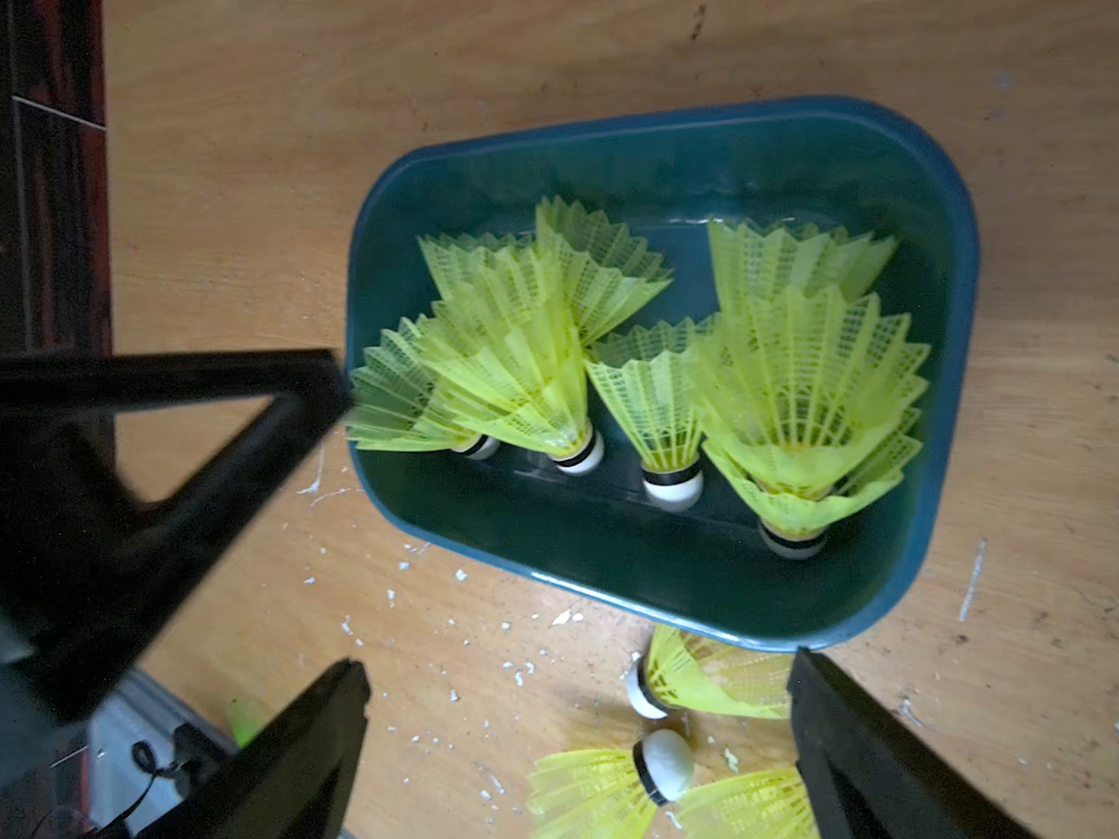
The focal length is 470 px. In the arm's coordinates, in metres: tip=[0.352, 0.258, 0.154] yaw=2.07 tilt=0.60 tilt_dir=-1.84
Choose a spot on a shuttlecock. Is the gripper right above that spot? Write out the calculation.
Shuttlecock: at (598, 791)
Going straight down, the gripper lands at: (697, 515)
Offset right in the picture ≈ -0.040 m
Offset up in the picture ≈ -0.125 m
Picture right, in the arm's axes = (cos(yaw), sin(yaw)) = (cos(2.07), sin(2.07)) = (-0.479, 0.878)
Picture up, in the arm's axes = (-sin(yaw), cos(yaw)) = (-0.878, -0.479)
Move = offset right * picture right + offset up * picture up = -0.040 * (-0.479, 0.878) + (-0.125) * (-0.878, -0.479) = (0.129, 0.025) m
Goal = tip + move = (0.352, 0.258) + (0.129, 0.025) = (0.481, 0.283) m
Distance to move = sqrt(0.129^2 + 0.025^2) = 0.131 m
Lined up (within 0.02 m)? 0.131 >= 0.02, so no
